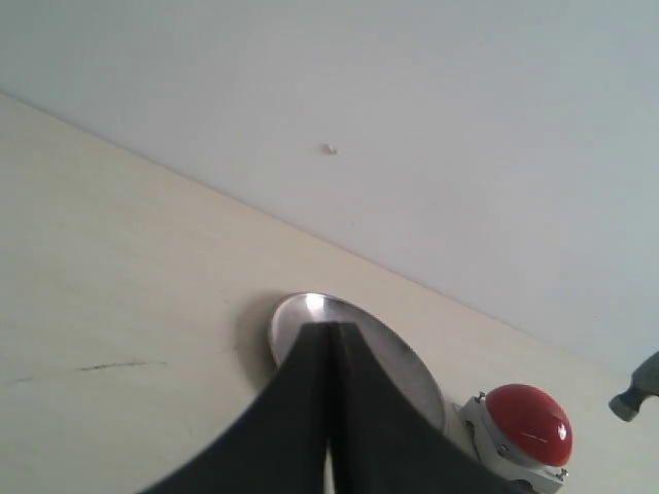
Query: Check whether the distance from the camera to the plate at [309, 314] exceeds 120 centimetres. True or false?
Result: false
Query: Order point [581, 19] and point [431, 451] by distance to the camera: which is closest?
Result: point [431, 451]
Query: Give me the direct distance from the plate at [309, 314] to point [442, 27]. (in cm)
Result: 36.1
Query: the depth at the button at [527, 425]? (in cm)
Result: 48.5
Query: Q: distance between point [581, 19] and the button at [527, 425]? (in cm)
Result: 45.5
